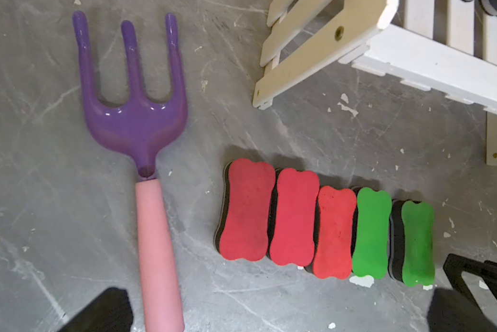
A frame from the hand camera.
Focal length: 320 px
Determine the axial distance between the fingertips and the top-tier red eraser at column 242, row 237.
roughly 0.118 metres

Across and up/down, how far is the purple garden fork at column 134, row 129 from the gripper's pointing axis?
0.103 metres left; 0.020 metres down

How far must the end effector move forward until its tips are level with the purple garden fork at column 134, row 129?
roughly 0.146 metres

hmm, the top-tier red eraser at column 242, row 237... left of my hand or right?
left

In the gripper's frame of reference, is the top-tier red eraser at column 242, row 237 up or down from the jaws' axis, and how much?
0.091 metres down

